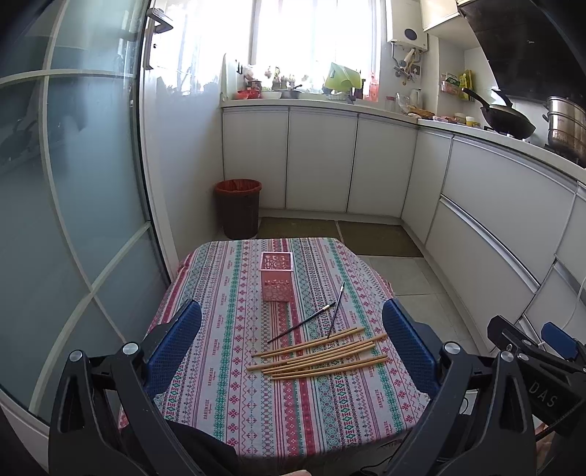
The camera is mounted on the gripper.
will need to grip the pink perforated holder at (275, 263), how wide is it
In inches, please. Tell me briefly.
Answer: Close to 2.8 inches.
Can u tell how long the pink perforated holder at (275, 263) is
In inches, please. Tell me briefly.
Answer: Estimated 4.8 inches.
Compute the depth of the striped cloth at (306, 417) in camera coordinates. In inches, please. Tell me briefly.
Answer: 11.8 inches, roughly.
